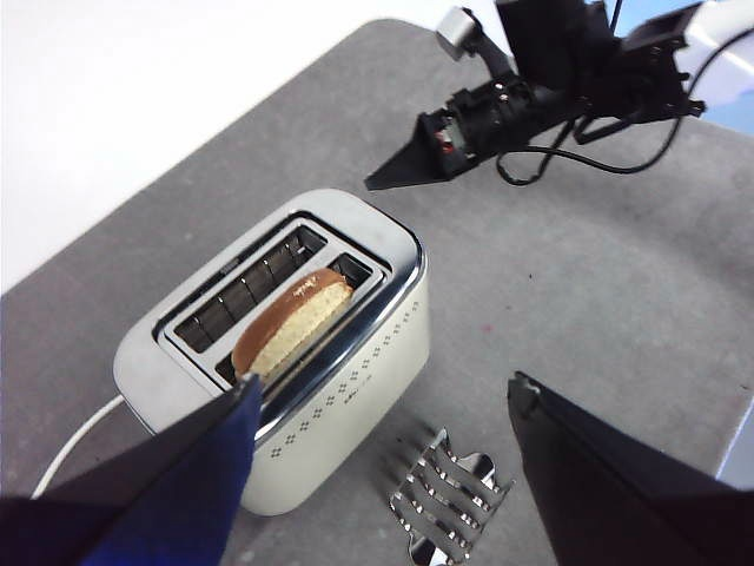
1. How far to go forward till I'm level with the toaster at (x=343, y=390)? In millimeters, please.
250
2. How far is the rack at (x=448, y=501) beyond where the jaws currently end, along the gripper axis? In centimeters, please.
28.2
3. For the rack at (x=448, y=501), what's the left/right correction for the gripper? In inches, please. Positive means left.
-2.3
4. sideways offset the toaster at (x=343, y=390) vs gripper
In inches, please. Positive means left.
1.3
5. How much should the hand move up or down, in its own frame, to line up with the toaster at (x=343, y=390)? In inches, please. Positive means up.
-6.1
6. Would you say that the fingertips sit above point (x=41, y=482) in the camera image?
yes
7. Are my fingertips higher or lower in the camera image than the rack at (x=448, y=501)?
higher
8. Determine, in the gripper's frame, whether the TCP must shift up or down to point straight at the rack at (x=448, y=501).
down
